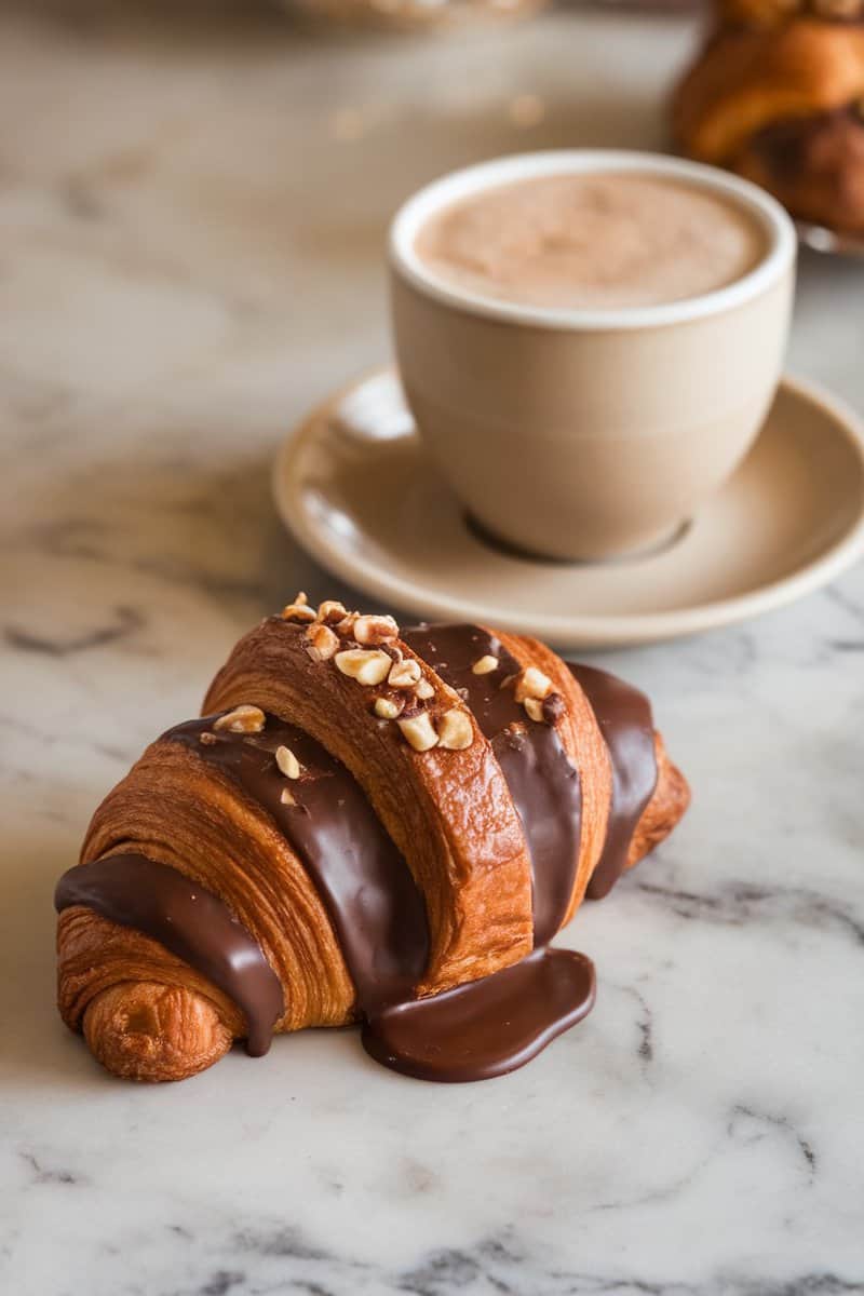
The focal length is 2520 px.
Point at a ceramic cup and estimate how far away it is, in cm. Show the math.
Pixel: (589, 378)
Endpoints: (406, 394), (779, 363)
Size in the image = sqrt((779 - 406)^2 + (394 - 363)^2) = 374 px
Physical size: about 8.3 cm
Depth = focal length * physical size / size in the image = 2520 * 8.3 / 374 = 55.9 cm
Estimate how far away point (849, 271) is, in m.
0.75
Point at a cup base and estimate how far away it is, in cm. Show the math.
Pixel: (554, 558)
Endpoints: (469, 530), (674, 545)
Size in the image = sqrt((674 - 469)^2 + (545 - 530)^2) = 206 px
Physical size: about 4.9 cm
Depth = focal length * physical size / size in the image = 2520 * 4.9 / 206 = 59.9 cm
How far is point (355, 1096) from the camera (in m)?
0.45
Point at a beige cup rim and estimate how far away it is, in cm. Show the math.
Pixel: (586, 164)
Endpoints: (393, 231), (793, 242)
Size in the image = sqrt((793 - 393)^2 + (242 - 231)^2) = 400 px
Physical size: about 9.1 cm
Depth = focal length * physical size / size in the image = 2520 * 9.1 / 400 = 57.3 cm
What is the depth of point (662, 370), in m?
0.55
